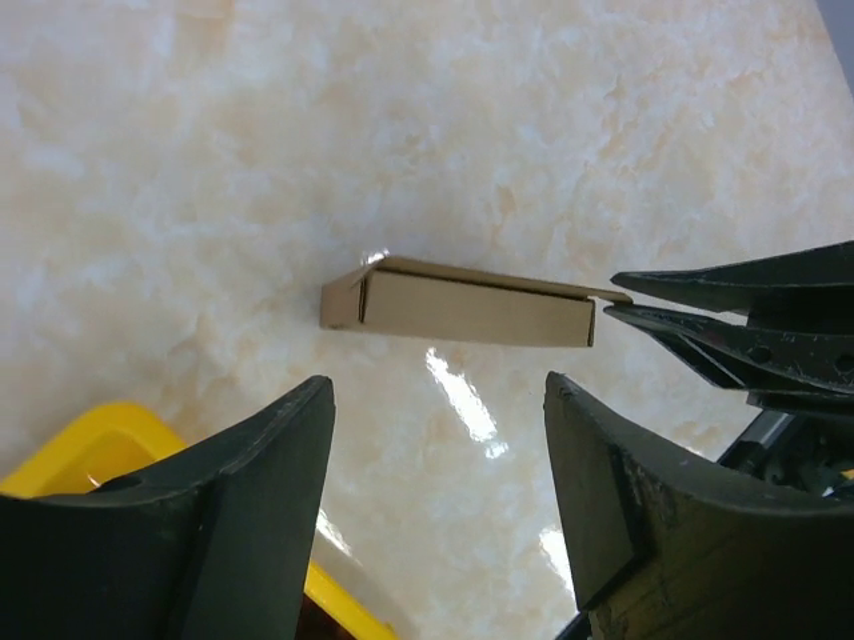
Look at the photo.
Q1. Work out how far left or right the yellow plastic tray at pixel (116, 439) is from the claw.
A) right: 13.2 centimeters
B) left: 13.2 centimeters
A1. B)

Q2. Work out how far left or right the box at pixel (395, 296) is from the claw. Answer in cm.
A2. left: 1.9 centimeters

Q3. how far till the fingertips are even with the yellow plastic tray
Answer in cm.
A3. 1.7 centimeters

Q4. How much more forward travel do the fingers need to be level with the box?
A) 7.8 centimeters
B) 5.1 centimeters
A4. A)

